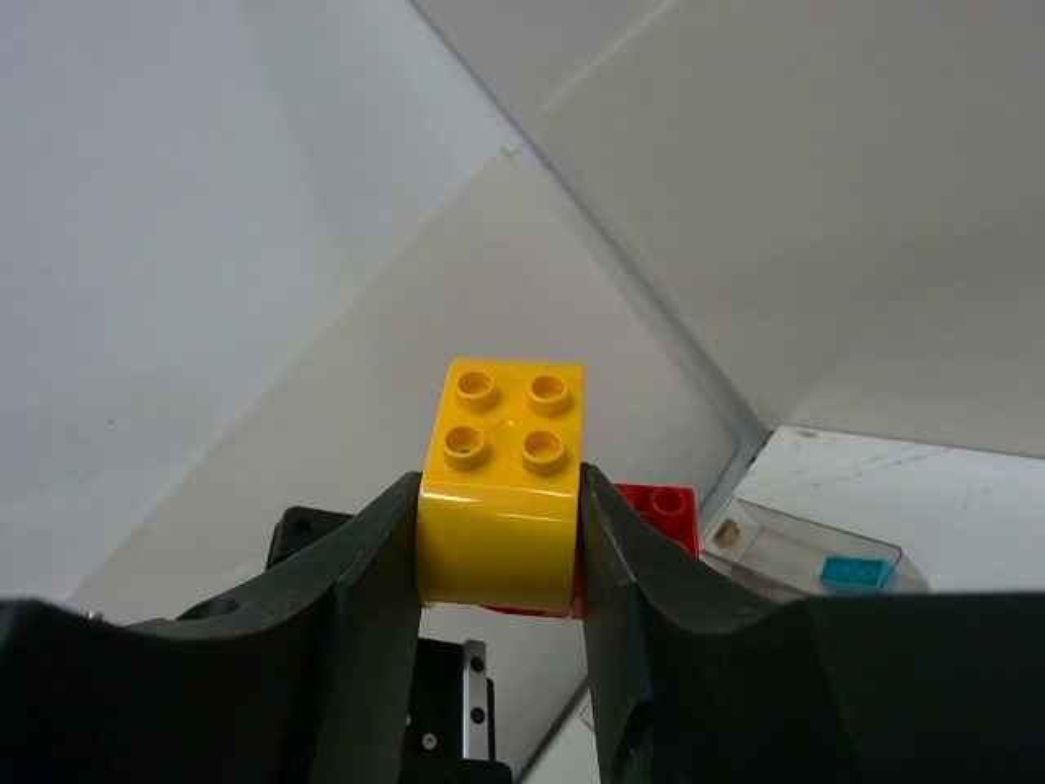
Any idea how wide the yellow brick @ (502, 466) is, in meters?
0.031 meters.

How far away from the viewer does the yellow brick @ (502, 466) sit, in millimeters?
131 millimeters.

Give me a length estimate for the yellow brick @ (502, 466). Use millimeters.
55 millimeters.

